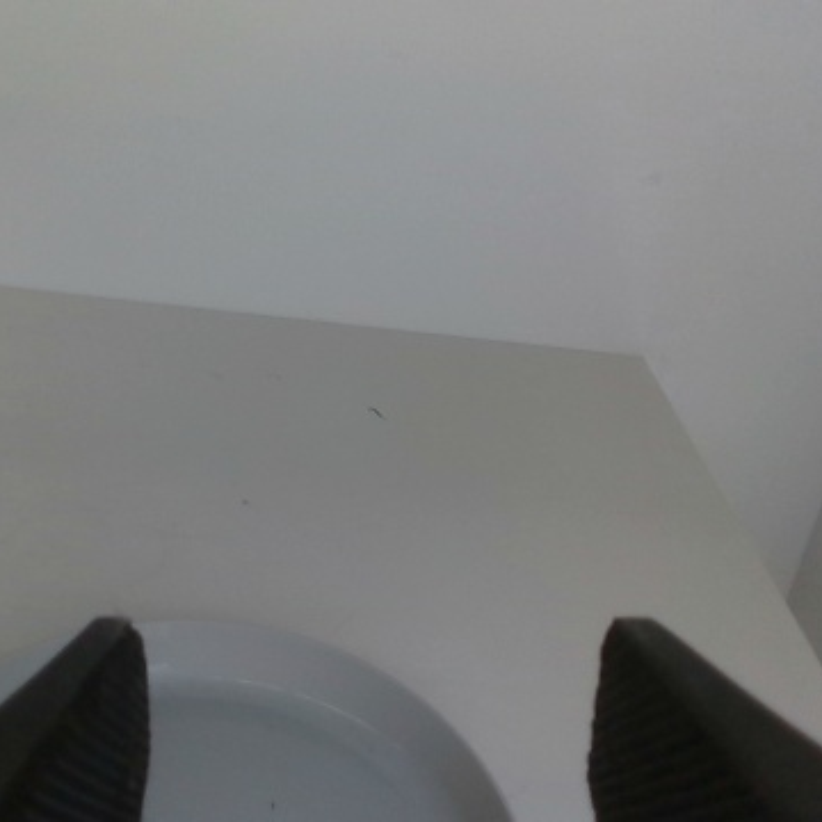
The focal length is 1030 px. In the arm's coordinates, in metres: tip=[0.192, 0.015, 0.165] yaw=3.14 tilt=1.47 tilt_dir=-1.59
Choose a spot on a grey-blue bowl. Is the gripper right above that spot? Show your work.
Grey-blue bowl: pixel (277, 731)
Where the gripper would land: below the image
Gap right in the image ≈ -0.005 m
Gap up in the image ≈ 0.162 m
Image right, in the arm's axes = (cos(yaw), sin(yaw)) = (cos(3.14), sin(3.14)) = (-1.000, 0.002)
Image up, in the arm's axes = (-sin(yaw), cos(yaw)) = (-0.002, -1.000)
Move = gap right * image right + gap up * image up = -0.005 * (-1.000, 0.002) + 0.162 * (-0.002, -1.000) = (0.005, -0.162) m
Target = tip + move = (0.192, 0.015) + (0.005, -0.162) = (0.197, -0.147) m
Distance to move = sqrt(0.005^2 + (-0.162)^2) = 0.162 m
Lined up (within 0.02 m)? 0.162 >= 0.02, so no
